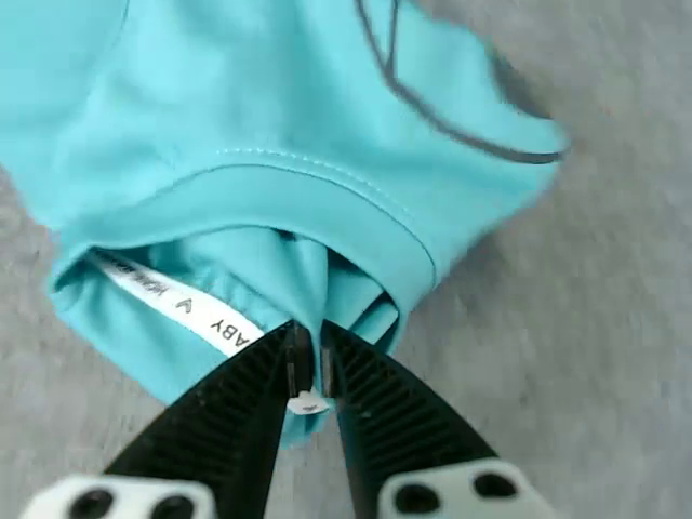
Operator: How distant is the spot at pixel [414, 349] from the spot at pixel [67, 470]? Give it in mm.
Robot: 210 millimetres.
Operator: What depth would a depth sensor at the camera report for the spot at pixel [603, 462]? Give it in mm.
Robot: 302 millimetres.
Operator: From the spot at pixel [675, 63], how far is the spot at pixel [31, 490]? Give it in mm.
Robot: 453 millimetres.
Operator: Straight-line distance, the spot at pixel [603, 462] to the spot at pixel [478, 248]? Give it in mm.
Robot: 154 millimetres.
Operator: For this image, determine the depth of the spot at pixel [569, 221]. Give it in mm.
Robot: 295 millimetres.
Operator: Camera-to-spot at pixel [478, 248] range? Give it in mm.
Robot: 292 millimetres.
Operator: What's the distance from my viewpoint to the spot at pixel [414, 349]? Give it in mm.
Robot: 290 millimetres.
